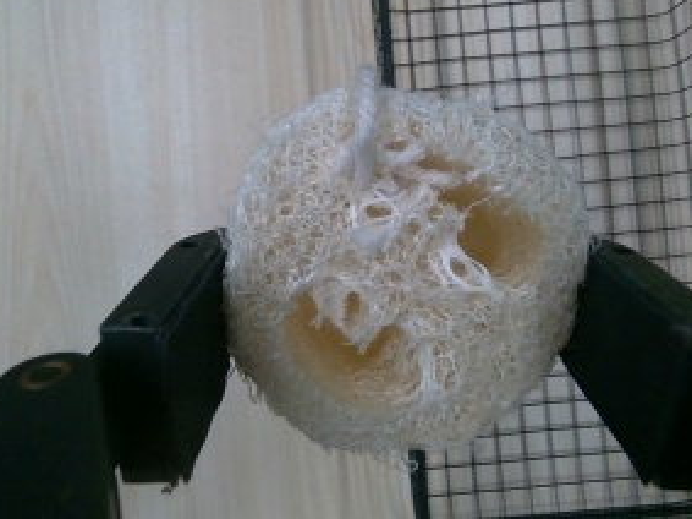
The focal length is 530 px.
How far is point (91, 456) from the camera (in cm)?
5.1
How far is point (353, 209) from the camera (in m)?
0.069
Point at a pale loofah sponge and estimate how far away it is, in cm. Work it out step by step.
Location: (407, 233)
Edges: (363, 448), (437, 98)
Size in pixels = √((437 − 363)² + (448 − 98)²) = 358 px
Actual size ≈ 4.9 cm
Distance from the camera = focal length × actual size ÷ size in pixels = 530 × 4.9 ÷ 358 = 7.3 cm
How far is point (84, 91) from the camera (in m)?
0.262
